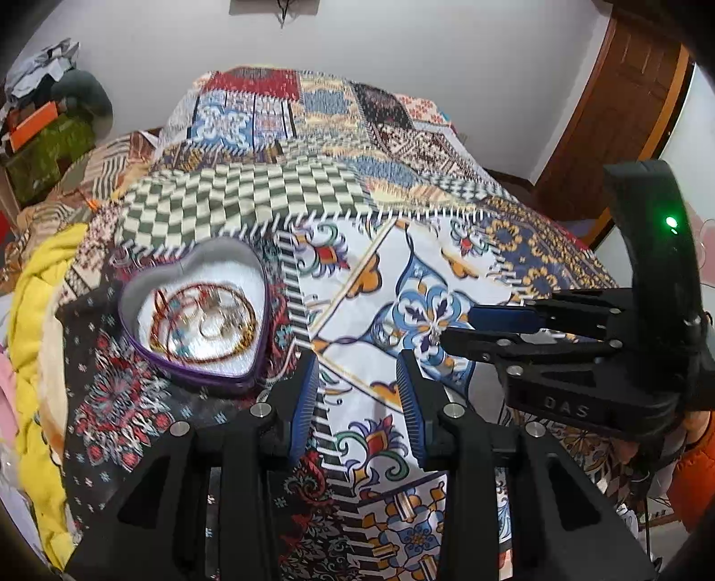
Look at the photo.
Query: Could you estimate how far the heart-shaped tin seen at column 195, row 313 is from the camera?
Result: The range from the camera to the heart-shaped tin seen at column 195, row 313 is 144 millimeters.
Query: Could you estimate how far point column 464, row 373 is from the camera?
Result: The range from the camera to point column 464, row 373 is 186 millimeters.
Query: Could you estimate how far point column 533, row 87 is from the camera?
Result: The range from the camera to point column 533, row 87 is 1193 millimeters.
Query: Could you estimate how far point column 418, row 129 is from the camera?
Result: The range from the camera to point column 418, row 129 is 610 millimeters.
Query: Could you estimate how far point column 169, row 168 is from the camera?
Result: The range from the camera to point column 169, row 168 is 315 millimeters.
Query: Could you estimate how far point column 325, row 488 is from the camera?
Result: The range from the camera to point column 325, row 488 is 121 millimeters.
